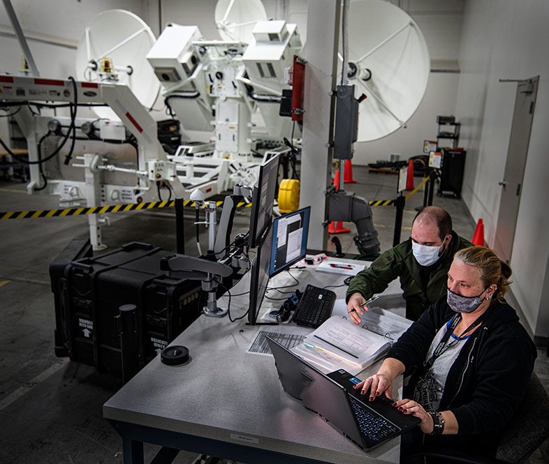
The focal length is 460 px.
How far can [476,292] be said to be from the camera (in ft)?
5.60

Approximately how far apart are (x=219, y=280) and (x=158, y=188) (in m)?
3.38

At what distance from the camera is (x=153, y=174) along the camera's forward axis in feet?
17.0

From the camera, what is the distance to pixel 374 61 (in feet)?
19.1

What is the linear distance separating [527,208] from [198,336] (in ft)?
11.3

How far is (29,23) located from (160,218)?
717 cm

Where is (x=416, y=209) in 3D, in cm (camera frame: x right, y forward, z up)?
(268, 873, 42)

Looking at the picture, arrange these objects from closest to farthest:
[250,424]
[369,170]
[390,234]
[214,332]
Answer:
[250,424] → [214,332] → [390,234] → [369,170]

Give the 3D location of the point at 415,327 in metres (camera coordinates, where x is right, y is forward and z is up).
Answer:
(0.60, 1.98, -0.41)

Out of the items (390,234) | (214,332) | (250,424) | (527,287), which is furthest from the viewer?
(390,234)

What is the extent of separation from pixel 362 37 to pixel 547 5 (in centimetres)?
215

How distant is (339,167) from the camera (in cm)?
436

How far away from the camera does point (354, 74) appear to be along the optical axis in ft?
19.3

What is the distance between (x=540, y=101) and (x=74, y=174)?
4.85m

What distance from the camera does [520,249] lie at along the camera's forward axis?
4348 mm

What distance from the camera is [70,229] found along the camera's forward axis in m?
6.70

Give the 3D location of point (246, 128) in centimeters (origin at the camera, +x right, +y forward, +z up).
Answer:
(-47, 764, 171)

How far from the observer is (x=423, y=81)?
5582 mm

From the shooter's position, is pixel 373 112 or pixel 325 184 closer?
pixel 325 184

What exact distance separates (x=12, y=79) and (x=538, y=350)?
4670 mm

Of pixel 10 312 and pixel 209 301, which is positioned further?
pixel 10 312

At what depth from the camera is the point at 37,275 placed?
489 cm
